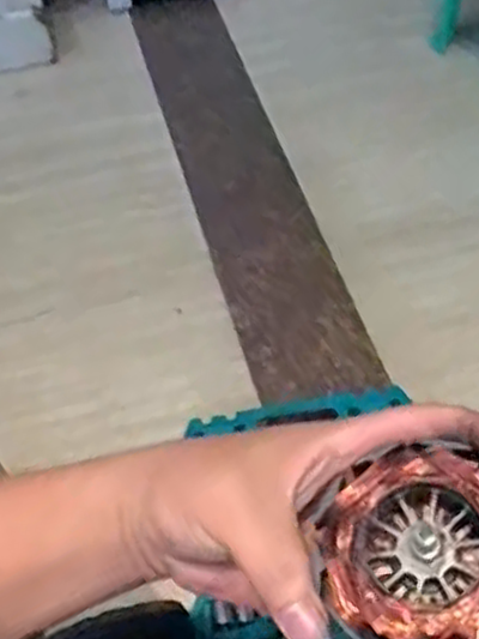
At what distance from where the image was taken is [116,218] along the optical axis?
1.257 meters

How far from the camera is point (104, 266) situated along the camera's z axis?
1.188 meters

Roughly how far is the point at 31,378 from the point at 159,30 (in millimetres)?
842

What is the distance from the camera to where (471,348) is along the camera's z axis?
1061mm

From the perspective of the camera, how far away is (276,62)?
5.300 ft

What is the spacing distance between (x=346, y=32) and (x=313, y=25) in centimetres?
6.4

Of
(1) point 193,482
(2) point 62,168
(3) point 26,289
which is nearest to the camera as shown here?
(1) point 193,482

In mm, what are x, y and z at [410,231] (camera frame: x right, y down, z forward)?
(242, -123, 1257)

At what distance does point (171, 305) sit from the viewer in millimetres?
1153

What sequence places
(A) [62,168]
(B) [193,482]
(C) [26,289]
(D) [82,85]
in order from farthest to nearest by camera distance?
(D) [82,85] > (A) [62,168] > (C) [26,289] > (B) [193,482]

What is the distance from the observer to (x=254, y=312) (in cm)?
119.1

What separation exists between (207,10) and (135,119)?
38.4 cm

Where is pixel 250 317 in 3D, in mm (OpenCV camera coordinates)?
(16, -2, 1184)

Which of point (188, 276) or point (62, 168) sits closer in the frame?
point (188, 276)

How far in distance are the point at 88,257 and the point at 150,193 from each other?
16.4cm

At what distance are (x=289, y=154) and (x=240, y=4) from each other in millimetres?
505

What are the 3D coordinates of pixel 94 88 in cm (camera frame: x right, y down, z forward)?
(-23.0, -36.8, 148.2)

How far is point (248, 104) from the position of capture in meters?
1.471

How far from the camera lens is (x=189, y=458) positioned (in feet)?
1.119

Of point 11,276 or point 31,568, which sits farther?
point 11,276

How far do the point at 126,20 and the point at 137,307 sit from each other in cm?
75.0

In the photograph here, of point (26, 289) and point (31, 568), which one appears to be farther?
point (26, 289)

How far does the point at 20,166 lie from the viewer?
134.4cm
